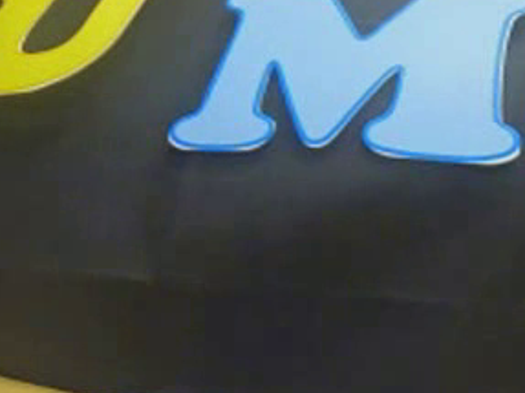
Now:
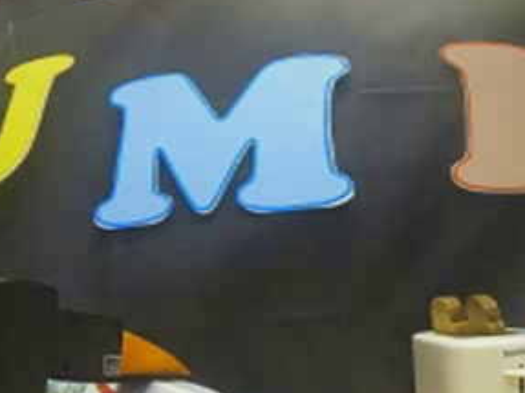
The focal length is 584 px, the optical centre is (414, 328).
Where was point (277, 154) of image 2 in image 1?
[427, 90]
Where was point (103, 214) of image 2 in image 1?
[182, 131]
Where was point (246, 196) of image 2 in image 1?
[375, 134]
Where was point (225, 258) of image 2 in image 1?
[332, 209]
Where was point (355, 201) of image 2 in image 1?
[516, 165]
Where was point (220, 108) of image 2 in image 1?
[364, 26]
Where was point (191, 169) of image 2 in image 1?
[310, 91]
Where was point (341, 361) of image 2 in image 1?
[452, 365]
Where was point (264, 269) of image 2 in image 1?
[379, 231]
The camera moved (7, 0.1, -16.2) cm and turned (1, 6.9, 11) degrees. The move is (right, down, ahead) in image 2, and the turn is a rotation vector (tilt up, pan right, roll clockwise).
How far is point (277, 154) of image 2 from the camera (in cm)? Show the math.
Match in image 1: (427, 90)
Lens distortion: too large to triangulate
Depth: about 69.6 cm
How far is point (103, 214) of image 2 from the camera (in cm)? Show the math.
Match in image 1: (182, 131)
Lens distortion: too large to triangulate
Depth: about 67.0 cm
